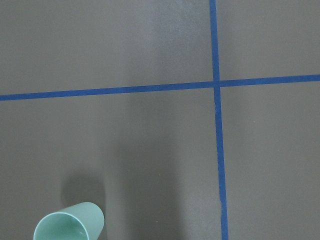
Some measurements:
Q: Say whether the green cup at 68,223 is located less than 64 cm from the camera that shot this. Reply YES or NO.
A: YES
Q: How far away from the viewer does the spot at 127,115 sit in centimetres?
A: 38.4 cm
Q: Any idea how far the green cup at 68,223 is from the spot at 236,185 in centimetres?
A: 27.4 cm
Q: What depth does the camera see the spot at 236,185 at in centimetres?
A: 35.8 cm
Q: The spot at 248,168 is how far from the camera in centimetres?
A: 35.8 cm
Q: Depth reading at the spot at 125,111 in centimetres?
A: 38.5 cm
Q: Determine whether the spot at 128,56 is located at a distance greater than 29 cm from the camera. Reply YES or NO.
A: YES
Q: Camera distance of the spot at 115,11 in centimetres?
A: 39.8 cm
